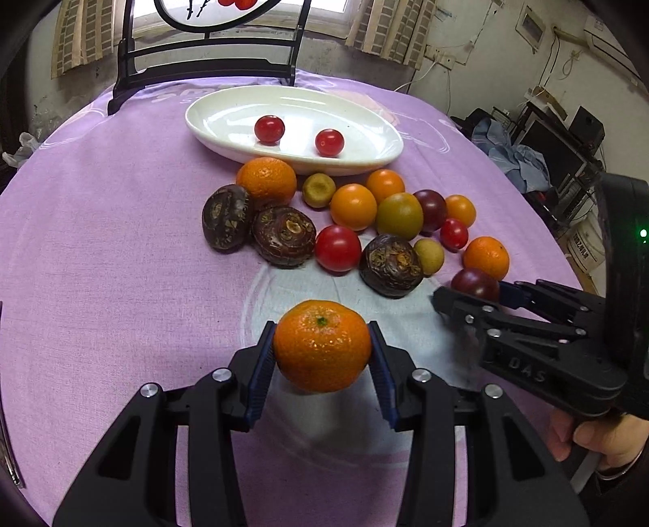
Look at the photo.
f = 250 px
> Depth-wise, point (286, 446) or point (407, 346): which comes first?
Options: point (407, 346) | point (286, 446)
point (286, 446)
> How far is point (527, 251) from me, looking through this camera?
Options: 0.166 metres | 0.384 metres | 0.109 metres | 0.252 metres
0.252 metres
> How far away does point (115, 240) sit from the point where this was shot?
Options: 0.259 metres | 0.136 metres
0.136 metres
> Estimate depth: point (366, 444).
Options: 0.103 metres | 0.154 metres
0.103 metres
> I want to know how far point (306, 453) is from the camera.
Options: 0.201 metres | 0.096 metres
0.096 metres
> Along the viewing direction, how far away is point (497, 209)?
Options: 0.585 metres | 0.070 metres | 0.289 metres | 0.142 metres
0.289 metres
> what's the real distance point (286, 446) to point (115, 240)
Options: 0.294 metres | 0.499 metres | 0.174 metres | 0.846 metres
0.174 metres
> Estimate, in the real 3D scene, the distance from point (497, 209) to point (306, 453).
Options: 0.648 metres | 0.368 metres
0.368 metres
